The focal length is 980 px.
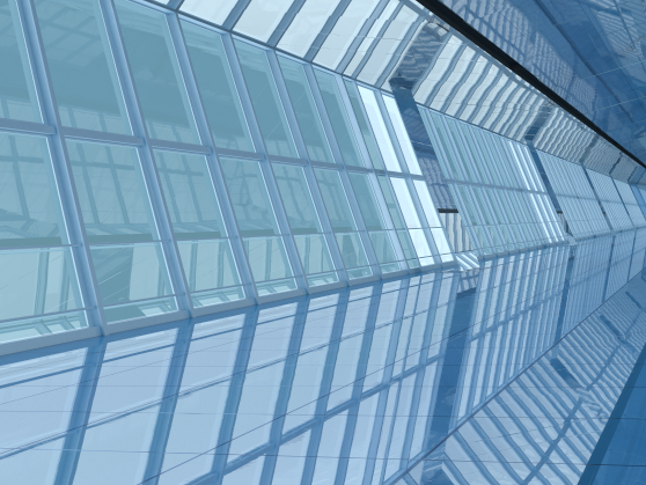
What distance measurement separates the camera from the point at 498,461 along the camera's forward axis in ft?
14.6

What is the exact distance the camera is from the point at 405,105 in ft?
77.9

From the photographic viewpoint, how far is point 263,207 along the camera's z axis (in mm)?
36728

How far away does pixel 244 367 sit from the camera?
7897 mm

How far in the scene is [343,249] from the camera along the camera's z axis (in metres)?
37.5

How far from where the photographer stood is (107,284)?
39477 mm

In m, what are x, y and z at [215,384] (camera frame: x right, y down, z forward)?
(-0.71, 0.88, 7.07)

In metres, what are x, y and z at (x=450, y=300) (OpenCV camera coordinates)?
(1.68, 0.69, 13.78)

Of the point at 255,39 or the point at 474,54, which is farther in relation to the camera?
the point at 255,39

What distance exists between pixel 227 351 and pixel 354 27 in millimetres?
7016

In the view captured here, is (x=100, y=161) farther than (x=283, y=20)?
Yes

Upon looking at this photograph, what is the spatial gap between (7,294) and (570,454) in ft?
133

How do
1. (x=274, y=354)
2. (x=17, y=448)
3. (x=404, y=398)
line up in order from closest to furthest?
(x=17, y=448), (x=404, y=398), (x=274, y=354)

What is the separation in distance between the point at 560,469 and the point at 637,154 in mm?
42834

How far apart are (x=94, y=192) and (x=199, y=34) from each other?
754cm

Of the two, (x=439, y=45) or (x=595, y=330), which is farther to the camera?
(x=439, y=45)

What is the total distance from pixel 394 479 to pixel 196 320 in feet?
28.5

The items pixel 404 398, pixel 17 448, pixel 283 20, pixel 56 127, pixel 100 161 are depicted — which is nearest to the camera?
pixel 17 448

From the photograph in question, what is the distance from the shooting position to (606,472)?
4.16 meters

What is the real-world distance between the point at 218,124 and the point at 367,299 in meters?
24.3

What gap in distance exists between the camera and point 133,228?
3884cm

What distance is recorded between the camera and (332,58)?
1958 cm

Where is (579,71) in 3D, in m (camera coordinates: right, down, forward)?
(5.04, -3.25, 19.23)
